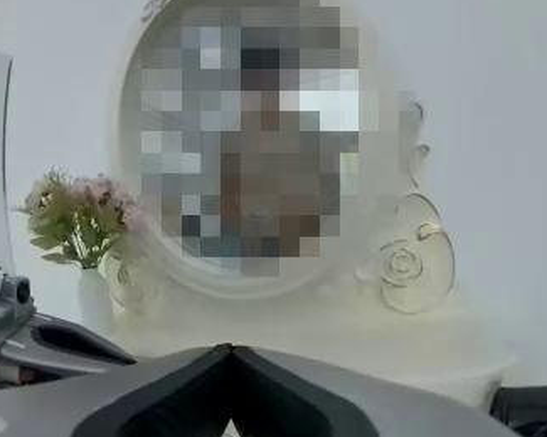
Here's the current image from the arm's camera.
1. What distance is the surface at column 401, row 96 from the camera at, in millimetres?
approx. 344 mm
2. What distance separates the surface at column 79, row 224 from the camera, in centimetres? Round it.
approx. 37 cm
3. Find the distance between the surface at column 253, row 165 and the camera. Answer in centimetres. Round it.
approx. 45 cm
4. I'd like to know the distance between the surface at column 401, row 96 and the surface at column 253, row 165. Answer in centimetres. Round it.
approx. 26 cm
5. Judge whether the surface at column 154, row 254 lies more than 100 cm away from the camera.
no
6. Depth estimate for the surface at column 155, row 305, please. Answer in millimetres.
approx. 471 mm
